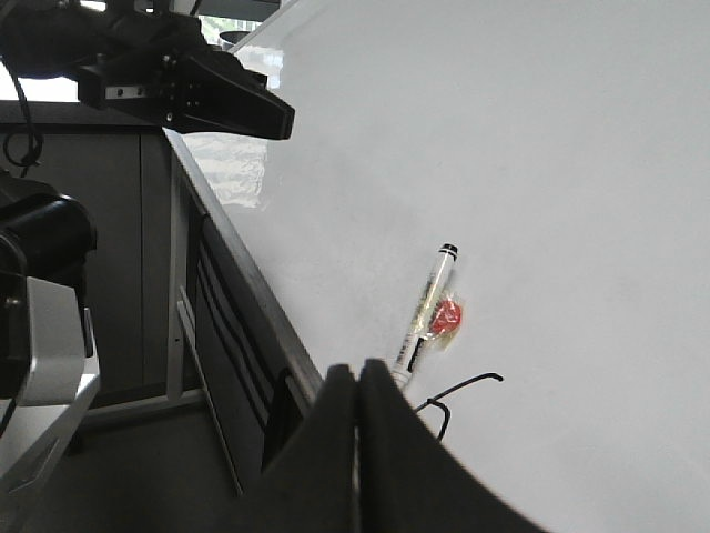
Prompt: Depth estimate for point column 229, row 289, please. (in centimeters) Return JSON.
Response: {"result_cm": 79.1}

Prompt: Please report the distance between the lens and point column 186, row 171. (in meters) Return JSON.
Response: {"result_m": 0.767}

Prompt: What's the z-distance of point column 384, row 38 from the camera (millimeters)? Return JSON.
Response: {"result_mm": 692}

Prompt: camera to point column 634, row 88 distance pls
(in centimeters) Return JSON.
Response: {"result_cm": 45.4}

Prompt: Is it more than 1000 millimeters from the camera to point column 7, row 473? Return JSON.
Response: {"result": false}

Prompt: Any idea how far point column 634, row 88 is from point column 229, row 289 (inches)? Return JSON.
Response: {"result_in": 22.4}

